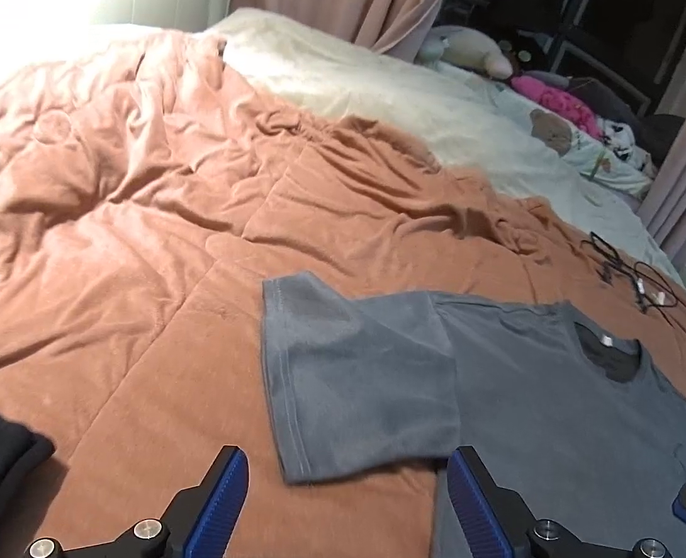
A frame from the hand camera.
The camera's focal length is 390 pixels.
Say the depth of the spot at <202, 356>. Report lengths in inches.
11.4

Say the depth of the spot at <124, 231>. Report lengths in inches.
15.1

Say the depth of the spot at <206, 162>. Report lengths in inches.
19.4

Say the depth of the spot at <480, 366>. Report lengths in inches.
14.0

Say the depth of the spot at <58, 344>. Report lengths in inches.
10.0

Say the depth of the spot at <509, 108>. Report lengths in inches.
49.8

